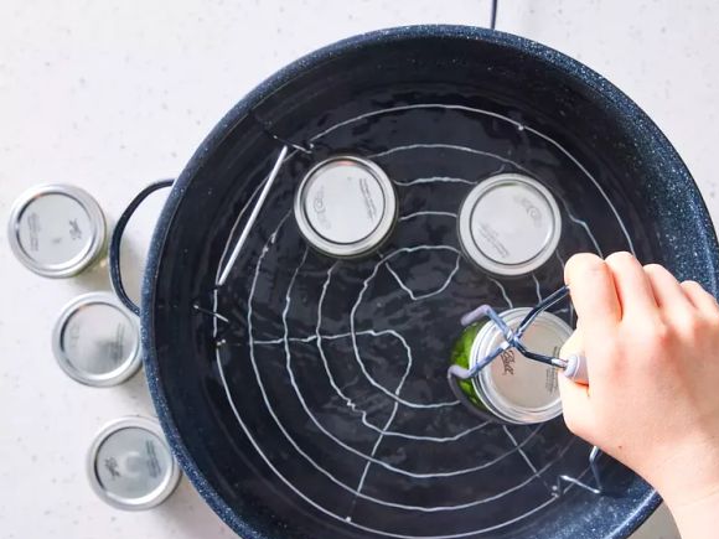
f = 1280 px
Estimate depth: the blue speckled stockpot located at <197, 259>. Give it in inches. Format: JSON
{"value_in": 33.0}
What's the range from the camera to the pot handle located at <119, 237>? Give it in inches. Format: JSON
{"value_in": 32.2}
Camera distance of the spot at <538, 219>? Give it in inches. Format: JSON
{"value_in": 33.5}
